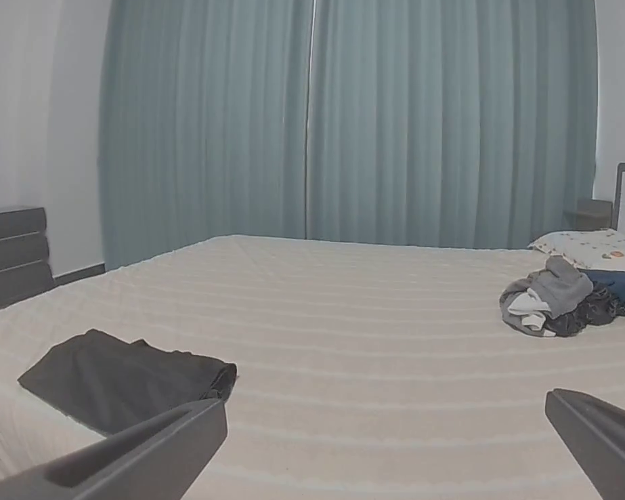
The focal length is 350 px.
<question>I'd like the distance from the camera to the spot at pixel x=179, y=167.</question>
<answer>About 225.6 cm.</answer>
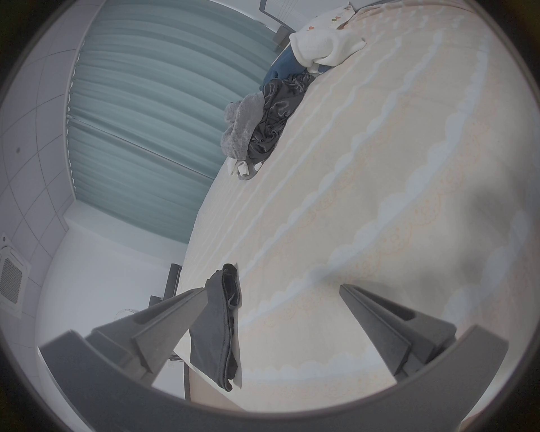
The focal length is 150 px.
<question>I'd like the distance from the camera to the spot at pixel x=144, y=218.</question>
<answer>About 199.9 cm.</answer>
